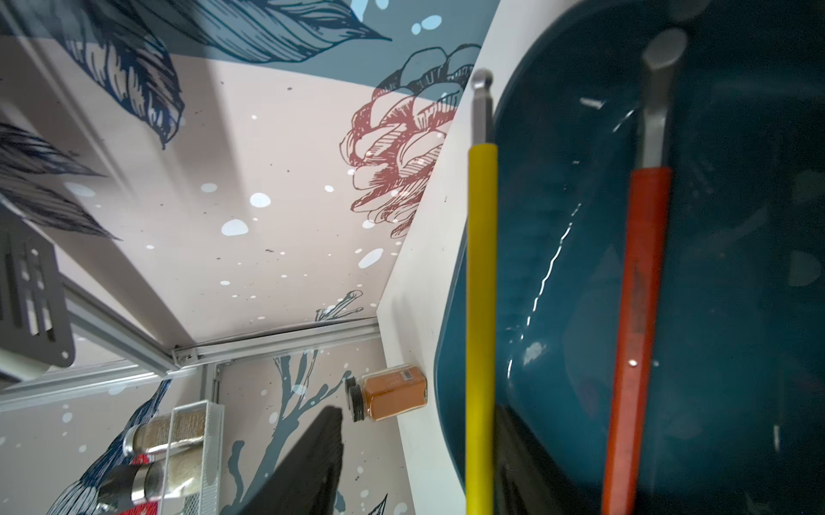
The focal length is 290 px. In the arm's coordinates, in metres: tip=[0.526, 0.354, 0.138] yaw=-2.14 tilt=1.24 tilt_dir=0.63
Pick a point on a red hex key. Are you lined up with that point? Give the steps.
Red hex key: pixel (639, 312)
Where the gripper would land, going straight down: (640, 364)
Offset right in the image ≈ -0.002 m
Offset up in the image ≈ 0.022 m
Image right, in the arm's axes = (cos(yaw), sin(yaw)) = (cos(-2.14), sin(-2.14)) = (-0.539, -0.842)
Image up, in the arm's axes = (-sin(yaw), cos(yaw)) = (0.842, -0.539)
Move = offset right · image right + offset up · image up = -0.002 · (-0.539, -0.842) + 0.022 · (0.842, -0.539) = (0.020, -0.010) m
Target = tip + move = (0.526, 0.354) + (0.020, -0.010) = (0.546, 0.344) m
Length of the move = √(0.020² + (-0.010)²) = 0.022 m
Lined up (within 0.02 m)? 0.022 ≥ 0.02, so no
